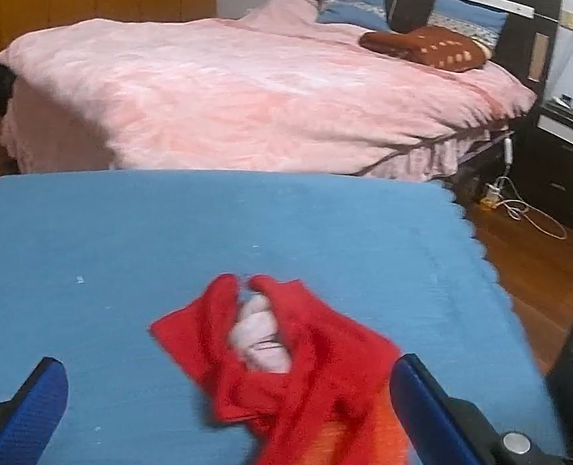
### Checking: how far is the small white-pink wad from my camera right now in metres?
approx. 0.25 m

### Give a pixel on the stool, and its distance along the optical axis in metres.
no stool in view

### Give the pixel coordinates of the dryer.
not visible

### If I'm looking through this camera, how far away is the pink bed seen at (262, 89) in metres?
approx. 0.73 m

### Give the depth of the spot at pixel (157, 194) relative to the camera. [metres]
approx. 0.43 m

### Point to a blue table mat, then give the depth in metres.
(109, 269), 0.32 m

